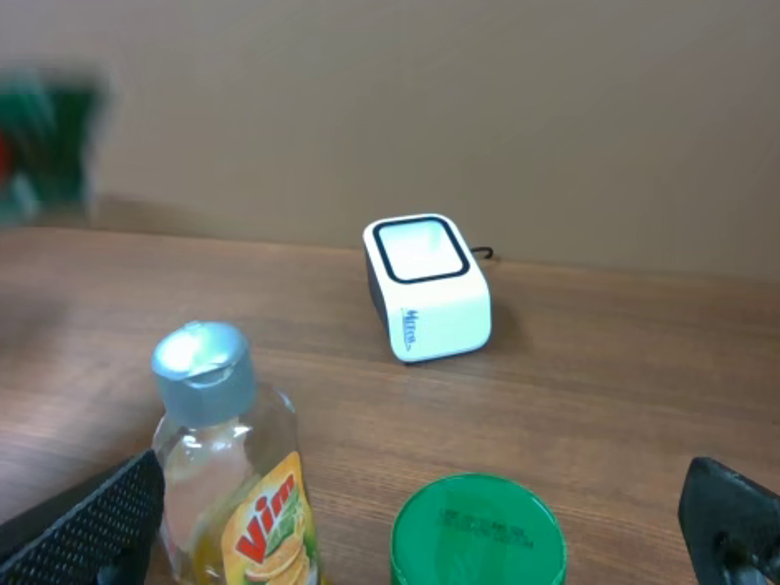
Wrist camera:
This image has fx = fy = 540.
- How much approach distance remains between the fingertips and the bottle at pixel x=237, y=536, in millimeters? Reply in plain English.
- The forward offset of the bottle at pixel x=237, y=536 from the gripper's fingertips along the gripper's pointing direction is 65 mm.
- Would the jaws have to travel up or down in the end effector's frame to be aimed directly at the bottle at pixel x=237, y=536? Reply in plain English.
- For pointing at the bottle at pixel x=237, y=536, the required vertical shift in the gripper's own frame is down.
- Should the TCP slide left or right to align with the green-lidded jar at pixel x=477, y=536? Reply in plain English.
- To center on the green-lidded jar at pixel x=477, y=536, the arm must translate right.
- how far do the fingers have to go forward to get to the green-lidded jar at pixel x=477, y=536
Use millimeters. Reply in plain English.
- For the fingertips to be even with the green-lidded jar at pixel x=477, y=536, the arm must advance 73 mm.
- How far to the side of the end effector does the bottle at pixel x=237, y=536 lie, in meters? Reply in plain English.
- For the fingers to line up with the bottle at pixel x=237, y=536, the hand should shift 0.067 m left.
